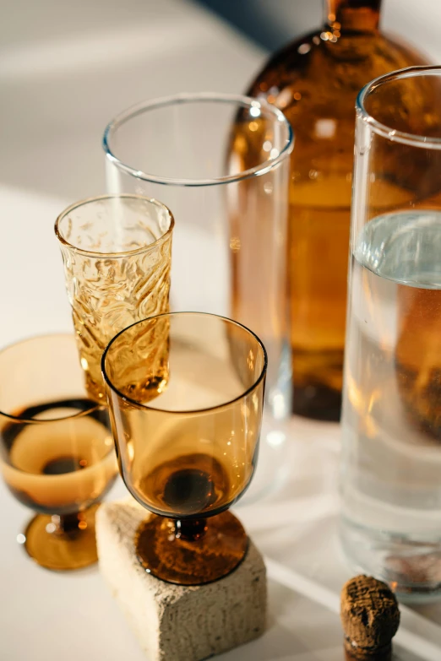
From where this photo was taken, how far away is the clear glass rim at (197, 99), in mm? 608 millimeters.
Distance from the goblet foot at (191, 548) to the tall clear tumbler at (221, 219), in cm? 14.6 centimeters.
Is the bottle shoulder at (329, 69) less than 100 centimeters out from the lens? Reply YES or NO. YES.
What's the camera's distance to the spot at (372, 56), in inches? 24.6 inches.
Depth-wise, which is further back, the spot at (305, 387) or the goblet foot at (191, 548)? The spot at (305, 387).
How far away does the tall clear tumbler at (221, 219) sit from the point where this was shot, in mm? 594 millimeters.
